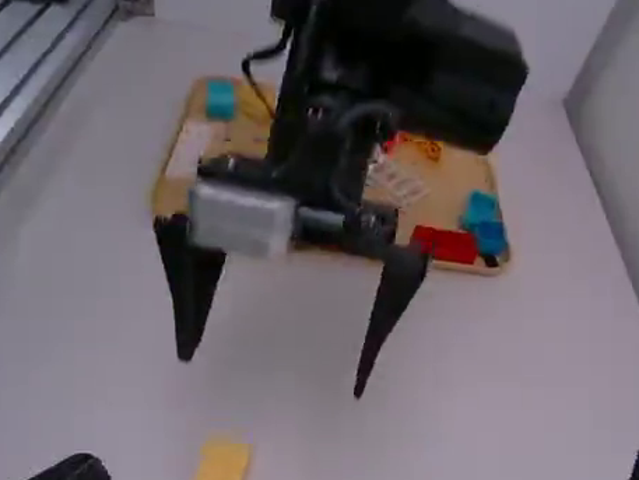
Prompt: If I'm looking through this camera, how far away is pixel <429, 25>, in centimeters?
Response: approx. 27.3 cm

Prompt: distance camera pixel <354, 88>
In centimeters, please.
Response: approx. 28.4 cm

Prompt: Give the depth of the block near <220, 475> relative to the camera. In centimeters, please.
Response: approx. 37.8 cm

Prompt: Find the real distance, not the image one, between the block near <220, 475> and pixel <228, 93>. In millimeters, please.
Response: approx. 447 mm

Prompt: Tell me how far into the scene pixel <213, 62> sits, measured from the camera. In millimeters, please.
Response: approx. 759 mm

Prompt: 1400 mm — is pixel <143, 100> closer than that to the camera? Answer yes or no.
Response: yes

